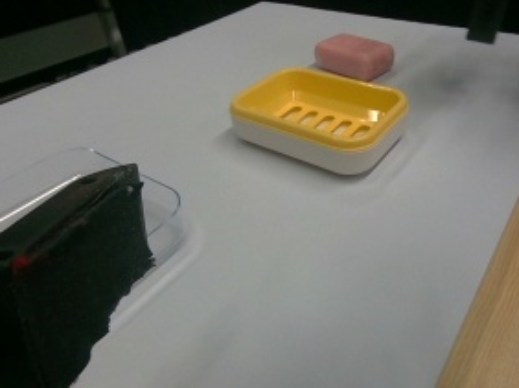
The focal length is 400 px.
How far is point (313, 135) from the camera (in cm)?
28.6
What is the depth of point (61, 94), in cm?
44.9
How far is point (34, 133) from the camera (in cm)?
38.1
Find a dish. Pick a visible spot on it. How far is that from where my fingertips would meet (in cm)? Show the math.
Where the fingertips would meet: pixel (337, 194), depth ≈ 11.4 cm
Dish: pixel (319, 116), depth ≈ 35.3 cm
Forward = object depth − fingertip depth = 35.3 − 11.4 = 23.9 cm
Right of the fingertips ≈ 0.4 cm
Down from the fingertips ≈ -5.2 cm
Total distance = √(forward² + right² + down²) = √(23.9² + 0.4² + (-5.2)²) = 24.5 cm
